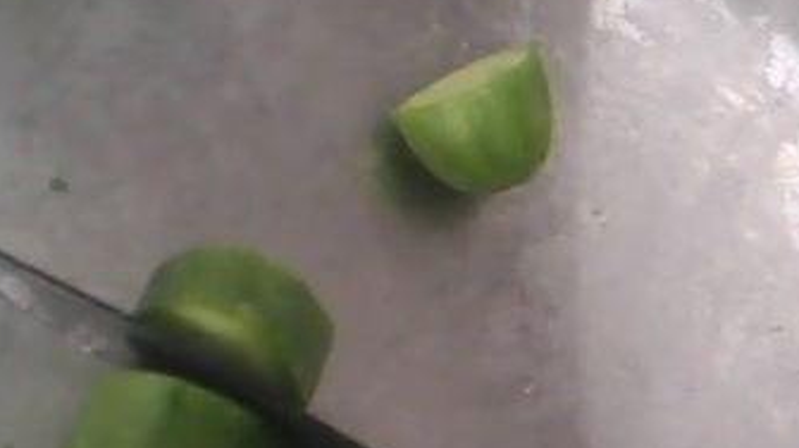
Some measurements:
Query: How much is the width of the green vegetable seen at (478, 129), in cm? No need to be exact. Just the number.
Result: 2
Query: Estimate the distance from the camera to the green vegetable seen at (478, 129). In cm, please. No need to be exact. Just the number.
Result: 17
